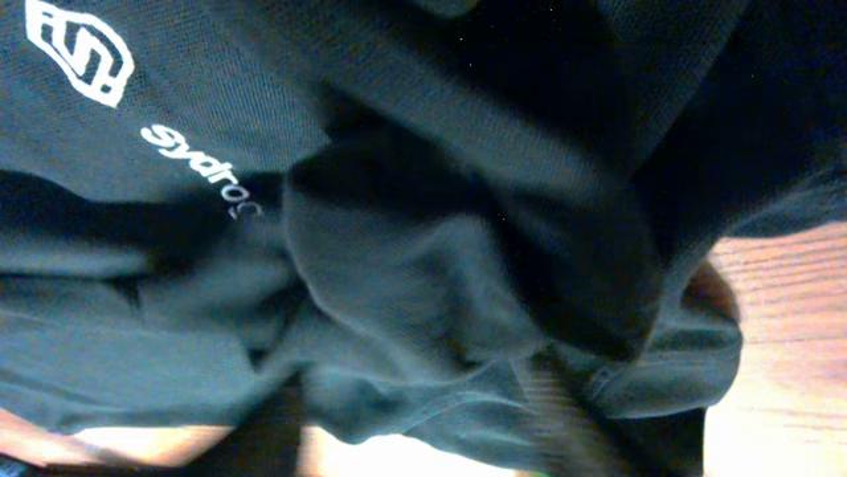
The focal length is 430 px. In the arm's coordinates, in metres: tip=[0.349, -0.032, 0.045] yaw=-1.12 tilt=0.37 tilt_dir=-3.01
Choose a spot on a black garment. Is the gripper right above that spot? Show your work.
Black garment: pixel (387, 192)
Where the gripper would land: (441, 227)
Error right in the image: about -0.013 m
Error up in the image: about 0.025 m
Image right, in the arm's axes = (cos(yaw), sin(yaw)) = (cos(-1.12), sin(-1.12)) = (0.436, -0.900)
Image up, in the arm's axes = (-sin(yaw), cos(yaw)) = (0.900, 0.436)
Move = error right * image right + error up * image up = -0.013 * (0.436, -0.900) + 0.025 * (0.900, 0.436) = (0.017, 0.023) m
New position = tip + move = (0.349, -0.032) + (0.017, 0.023) = (0.366, -0.009) m
Length of the move = sqrt(0.017^2 + 0.023^2) = 0.029 m
Lined up (within 0.02 m)? 0.029 >= 0.02, so no
